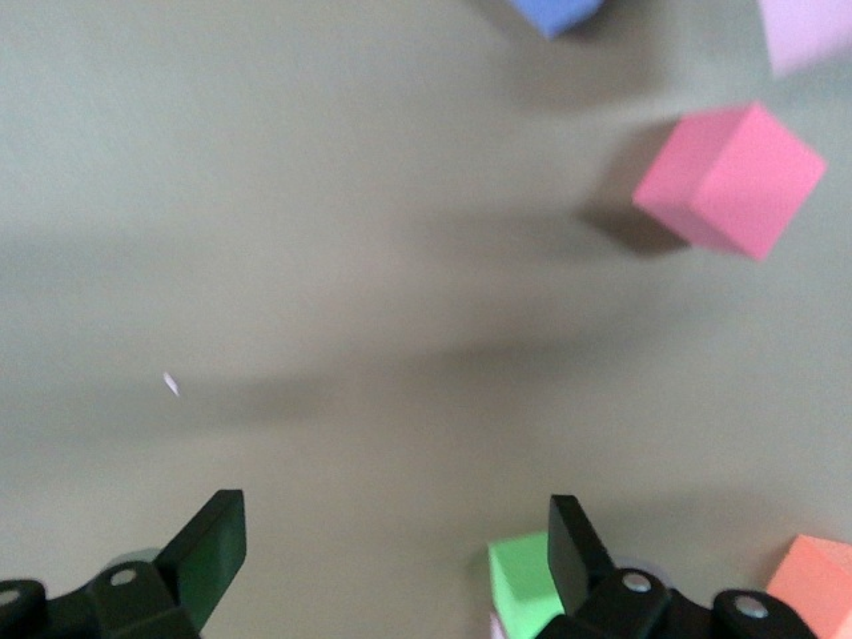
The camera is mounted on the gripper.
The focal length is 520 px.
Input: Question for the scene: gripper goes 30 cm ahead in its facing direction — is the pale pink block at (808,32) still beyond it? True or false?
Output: false
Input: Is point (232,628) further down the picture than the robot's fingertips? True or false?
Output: true
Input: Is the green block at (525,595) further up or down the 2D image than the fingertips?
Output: down
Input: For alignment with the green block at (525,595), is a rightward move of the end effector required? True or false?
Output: true
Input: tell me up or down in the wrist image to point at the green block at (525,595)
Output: down
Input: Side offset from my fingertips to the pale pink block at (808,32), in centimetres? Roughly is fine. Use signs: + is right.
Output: 24
